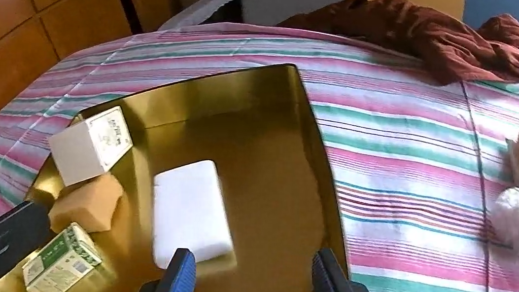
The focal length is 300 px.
Query: Where would you grab the box at x=88, y=147, its left or right side, to pull it in toward the middle of the image?
Result: right
Query: Which border of the frame, right or left, lies nearest the tan rough-topped soap block at x=91, y=204?
Result: left
Query: If this photo were printed and then turned round through a full circle, which side would the box at x=88, y=147 be on, right or left?
Result: left
Query: To stop the white smooth rectangular soap bar at x=190, y=216 from being pushed sideways into the tan rough-topped soap block at x=91, y=204, which side of the white smooth rectangular soap bar at x=190, y=216 should a stopper go on, right or left, as the camera sees it?
Result: left
Query: With the gripper at the image centre, which of its sides is more likely to bump the maroon cloth at x=450, y=55, left or right?
Result: right
